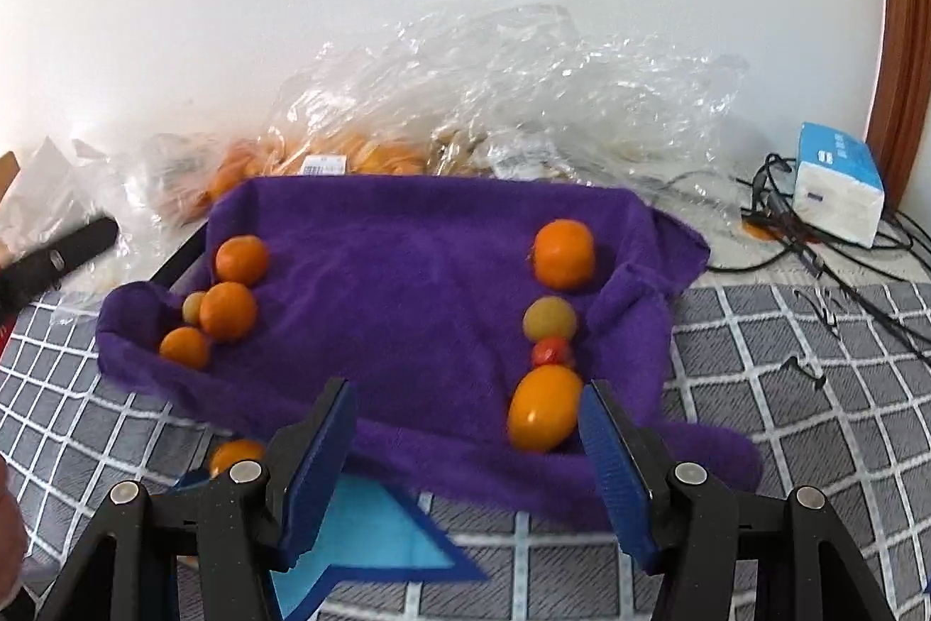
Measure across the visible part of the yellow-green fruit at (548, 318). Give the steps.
True size: about 2.7 cm
Edge pixels: (523, 320), (575, 317)
Apparent size = sqrt((575 - 523)^2 + (320 - 317)^2) = 52 px
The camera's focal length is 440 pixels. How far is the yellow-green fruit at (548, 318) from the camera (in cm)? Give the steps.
Distance = focal length * true size / apparent size = 440 * 2.7 / 52 = 22.8 cm
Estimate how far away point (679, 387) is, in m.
0.202
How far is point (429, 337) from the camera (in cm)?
24.0
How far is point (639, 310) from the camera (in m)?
0.205
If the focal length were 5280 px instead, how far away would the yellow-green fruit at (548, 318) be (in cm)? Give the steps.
Distance = focal length * true size / apparent size = 5280 * 2.7 / 52 = 274.2 cm
